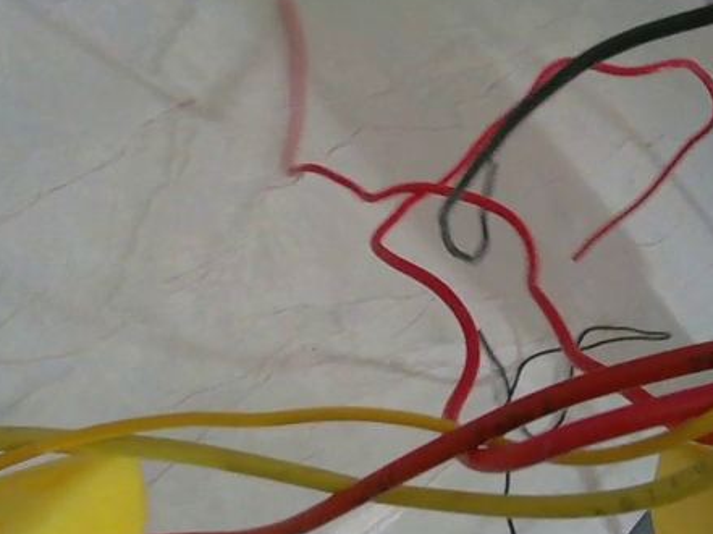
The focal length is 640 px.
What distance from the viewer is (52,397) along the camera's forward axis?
21.1cm

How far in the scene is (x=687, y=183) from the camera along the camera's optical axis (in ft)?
1.426

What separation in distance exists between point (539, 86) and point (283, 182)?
0.607 ft

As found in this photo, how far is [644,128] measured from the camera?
1.385 feet

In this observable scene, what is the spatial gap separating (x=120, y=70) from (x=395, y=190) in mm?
128

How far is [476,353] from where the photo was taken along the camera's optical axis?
0.293m

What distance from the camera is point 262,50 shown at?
0.917 ft

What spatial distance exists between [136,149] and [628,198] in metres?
0.298

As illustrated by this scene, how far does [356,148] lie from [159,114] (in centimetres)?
8.9

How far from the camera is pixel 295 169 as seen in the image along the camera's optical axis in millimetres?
275

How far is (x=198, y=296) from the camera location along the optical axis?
0.242 meters

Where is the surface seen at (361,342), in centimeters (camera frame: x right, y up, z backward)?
(0.2, -3.2, -27.3)

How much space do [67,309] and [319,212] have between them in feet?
0.349

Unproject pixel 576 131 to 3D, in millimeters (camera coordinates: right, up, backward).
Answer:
(136, 83, -382)

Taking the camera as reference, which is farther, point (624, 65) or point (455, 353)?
point (624, 65)

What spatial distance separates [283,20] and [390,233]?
0.359 ft

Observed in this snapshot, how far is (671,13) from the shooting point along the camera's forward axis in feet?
1.579

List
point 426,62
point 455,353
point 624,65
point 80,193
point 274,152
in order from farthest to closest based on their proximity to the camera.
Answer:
point 624,65 > point 426,62 > point 455,353 > point 274,152 > point 80,193

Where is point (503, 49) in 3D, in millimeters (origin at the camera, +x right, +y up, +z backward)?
(87, 128, -364)

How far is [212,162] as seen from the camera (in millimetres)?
256

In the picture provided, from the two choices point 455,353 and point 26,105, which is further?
point 455,353

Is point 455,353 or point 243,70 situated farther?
point 455,353

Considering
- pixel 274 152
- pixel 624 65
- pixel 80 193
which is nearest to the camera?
pixel 80 193
